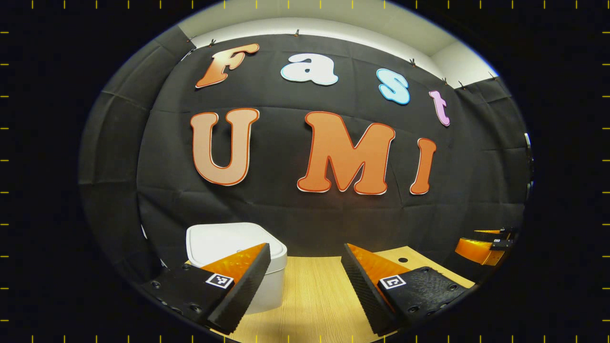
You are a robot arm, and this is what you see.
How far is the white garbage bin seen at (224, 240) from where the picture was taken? about 29.2 centimetres
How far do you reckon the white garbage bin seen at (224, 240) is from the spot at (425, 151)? about 87.4 centimetres
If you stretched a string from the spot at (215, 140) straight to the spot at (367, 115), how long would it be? about 59.0 centimetres
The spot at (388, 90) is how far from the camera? about 50.9 centimetres
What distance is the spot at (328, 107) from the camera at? about 49.8 centimetres
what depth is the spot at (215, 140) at about 49.0 centimetres
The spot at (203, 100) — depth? about 46.4 centimetres
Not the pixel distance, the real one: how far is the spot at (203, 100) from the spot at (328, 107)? about 51.7 centimetres
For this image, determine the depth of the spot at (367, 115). about 51.5 centimetres
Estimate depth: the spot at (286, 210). about 55.9 centimetres
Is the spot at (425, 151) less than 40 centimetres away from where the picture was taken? no
